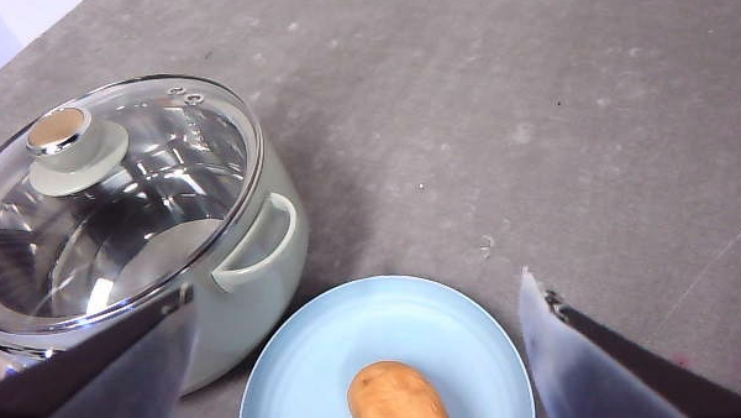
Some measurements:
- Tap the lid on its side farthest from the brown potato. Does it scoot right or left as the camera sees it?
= right
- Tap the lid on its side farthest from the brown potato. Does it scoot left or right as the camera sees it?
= right
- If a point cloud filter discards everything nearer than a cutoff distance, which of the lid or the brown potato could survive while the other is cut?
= the lid
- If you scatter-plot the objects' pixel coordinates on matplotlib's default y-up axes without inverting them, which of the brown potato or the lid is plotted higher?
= the brown potato
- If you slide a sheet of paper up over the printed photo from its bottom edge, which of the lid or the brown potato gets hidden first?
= the brown potato
